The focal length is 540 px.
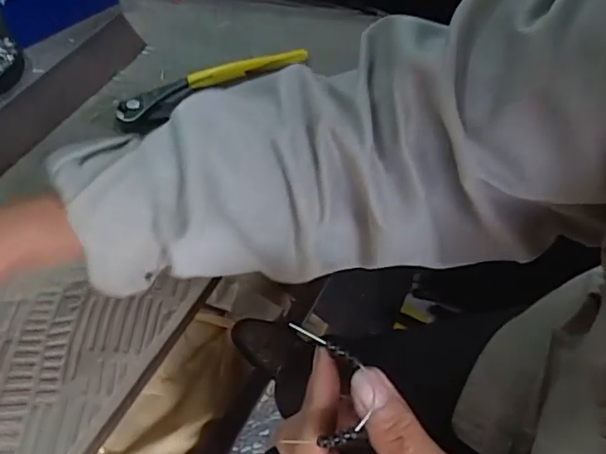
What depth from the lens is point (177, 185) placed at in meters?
0.258

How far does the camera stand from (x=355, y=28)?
501mm

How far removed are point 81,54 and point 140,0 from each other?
0.125 m

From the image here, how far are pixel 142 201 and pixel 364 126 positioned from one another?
0.116 metres

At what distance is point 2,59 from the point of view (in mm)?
428

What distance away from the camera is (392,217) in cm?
28.1

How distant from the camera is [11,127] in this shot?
379mm

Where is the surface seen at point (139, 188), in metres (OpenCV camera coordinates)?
(-0.082, -0.019, 0.259)

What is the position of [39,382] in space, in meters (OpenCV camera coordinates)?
(-0.145, 0.085, 0.282)

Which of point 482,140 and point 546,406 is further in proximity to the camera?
point 546,406

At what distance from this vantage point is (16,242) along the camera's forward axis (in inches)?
9.42

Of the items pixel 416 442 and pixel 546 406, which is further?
pixel 546 406

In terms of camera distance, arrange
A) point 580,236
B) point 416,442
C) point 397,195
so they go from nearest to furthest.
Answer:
point 416,442 → point 397,195 → point 580,236

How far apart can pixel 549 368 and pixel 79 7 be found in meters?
0.530

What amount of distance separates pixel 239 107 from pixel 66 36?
0.987ft

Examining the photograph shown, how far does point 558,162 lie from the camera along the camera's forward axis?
24.9cm

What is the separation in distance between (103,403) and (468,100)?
236 millimetres

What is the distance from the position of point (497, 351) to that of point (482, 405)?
5.2cm

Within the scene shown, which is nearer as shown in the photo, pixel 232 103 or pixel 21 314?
pixel 232 103

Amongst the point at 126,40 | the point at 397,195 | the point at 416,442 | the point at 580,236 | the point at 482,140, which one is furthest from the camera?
the point at 126,40

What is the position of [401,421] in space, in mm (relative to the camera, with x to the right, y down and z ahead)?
(37, 76, 218)

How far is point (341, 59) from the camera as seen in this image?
1.658ft

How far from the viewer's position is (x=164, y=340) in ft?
0.998
